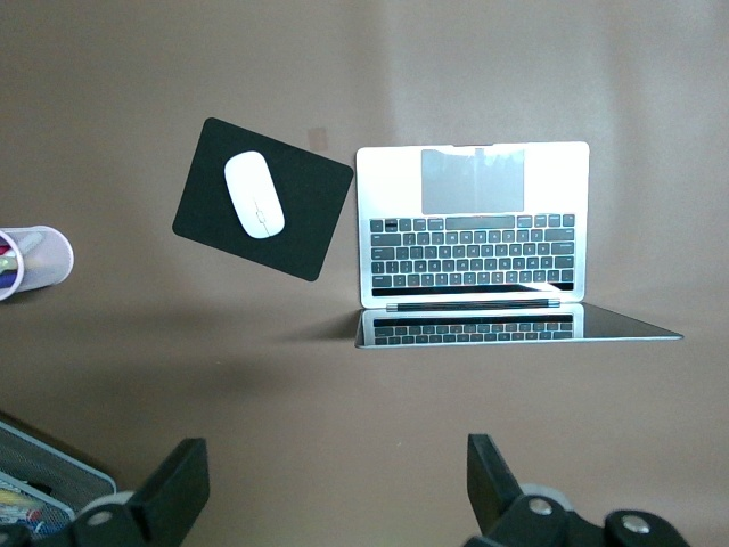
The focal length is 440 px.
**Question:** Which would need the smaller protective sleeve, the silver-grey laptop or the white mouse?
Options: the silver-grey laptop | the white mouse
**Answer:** the white mouse

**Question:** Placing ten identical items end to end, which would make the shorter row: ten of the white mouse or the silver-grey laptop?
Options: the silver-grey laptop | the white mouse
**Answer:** the white mouse

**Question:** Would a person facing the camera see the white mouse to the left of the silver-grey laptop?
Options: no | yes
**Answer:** no

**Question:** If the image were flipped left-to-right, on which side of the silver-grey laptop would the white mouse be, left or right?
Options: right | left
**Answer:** right

